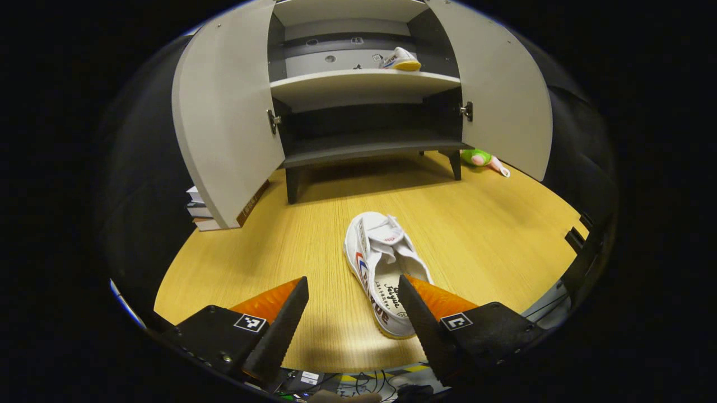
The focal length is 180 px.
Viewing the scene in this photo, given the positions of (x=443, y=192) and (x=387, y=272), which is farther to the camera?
(x=443, y=192)

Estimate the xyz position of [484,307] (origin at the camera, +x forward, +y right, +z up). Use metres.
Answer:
(0.068, 0.074, -0.070)

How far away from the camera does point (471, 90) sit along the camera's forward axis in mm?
269

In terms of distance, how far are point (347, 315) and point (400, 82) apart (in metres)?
0.537

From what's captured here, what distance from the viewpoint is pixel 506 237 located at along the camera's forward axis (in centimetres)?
25.2

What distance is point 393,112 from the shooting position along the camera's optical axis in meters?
0.560

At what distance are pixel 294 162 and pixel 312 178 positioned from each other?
195 mm

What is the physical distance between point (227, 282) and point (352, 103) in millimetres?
660

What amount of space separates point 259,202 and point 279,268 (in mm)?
286

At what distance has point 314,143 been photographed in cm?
47.1

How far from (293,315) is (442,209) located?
0.347 meters

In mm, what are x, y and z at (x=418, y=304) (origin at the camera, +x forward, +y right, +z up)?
(97, 40, -76)

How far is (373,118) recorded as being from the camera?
1.858 ft

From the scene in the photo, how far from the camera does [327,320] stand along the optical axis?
18.6cm

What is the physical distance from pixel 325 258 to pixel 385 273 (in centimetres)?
10.9

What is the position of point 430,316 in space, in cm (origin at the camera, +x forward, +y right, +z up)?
(7.9, 4.3, -7.6)

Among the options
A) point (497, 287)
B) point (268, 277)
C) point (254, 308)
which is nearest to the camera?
point (254, 308)

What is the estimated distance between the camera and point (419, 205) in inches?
14.62

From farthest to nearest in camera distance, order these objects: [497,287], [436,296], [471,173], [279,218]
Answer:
[471,173] > [279,218] > [497,287] > [436,296]

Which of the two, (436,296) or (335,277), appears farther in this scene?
(335,277)

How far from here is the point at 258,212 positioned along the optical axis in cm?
42.0

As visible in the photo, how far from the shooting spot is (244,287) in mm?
229
